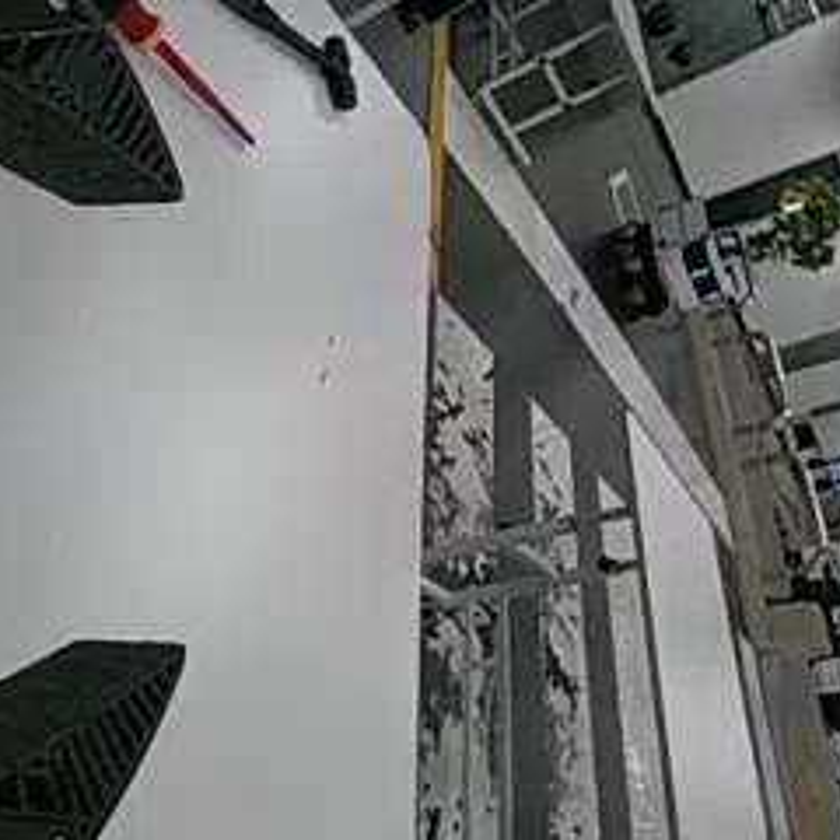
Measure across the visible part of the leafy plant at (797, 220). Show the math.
Actual span ≈ 80.2 cm
Edge pixels: (788, 258), (807, 180)
Span in pixels = √((807 − 788)² + (258 − 180)²) = 80 px
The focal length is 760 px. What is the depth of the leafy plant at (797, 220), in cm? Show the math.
Distance from the camera = focal length × actual span / span in pixels = 760 × 80.2 / 80 = 761.9 cm
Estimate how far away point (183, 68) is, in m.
0.516
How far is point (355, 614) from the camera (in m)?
0.536
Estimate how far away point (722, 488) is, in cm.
673.6
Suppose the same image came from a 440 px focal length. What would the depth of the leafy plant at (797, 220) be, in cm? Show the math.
Distance from the camera = focal length × actual span / span in pixels = 440 × 80.2 / 80 = 441.1 cm
